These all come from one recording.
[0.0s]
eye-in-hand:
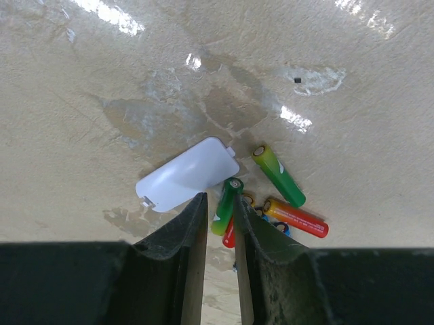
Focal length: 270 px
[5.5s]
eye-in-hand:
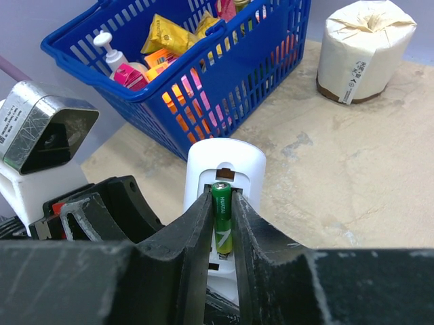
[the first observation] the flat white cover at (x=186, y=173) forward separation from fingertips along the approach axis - 1 centimeter
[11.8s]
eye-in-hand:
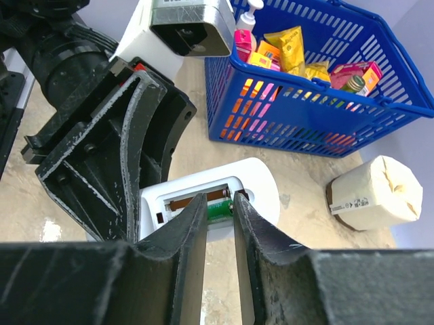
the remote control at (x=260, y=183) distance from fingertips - 3 centimeters
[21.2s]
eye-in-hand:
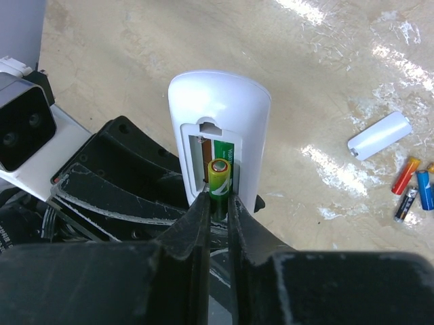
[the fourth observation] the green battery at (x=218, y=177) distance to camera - 13 centimeters
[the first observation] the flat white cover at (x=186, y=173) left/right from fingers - 2 centimeters to the left
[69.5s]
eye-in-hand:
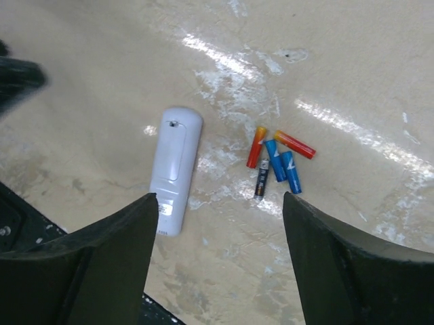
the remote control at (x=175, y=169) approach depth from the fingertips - 10 centimeters
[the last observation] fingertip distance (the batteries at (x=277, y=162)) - 13 centimeters
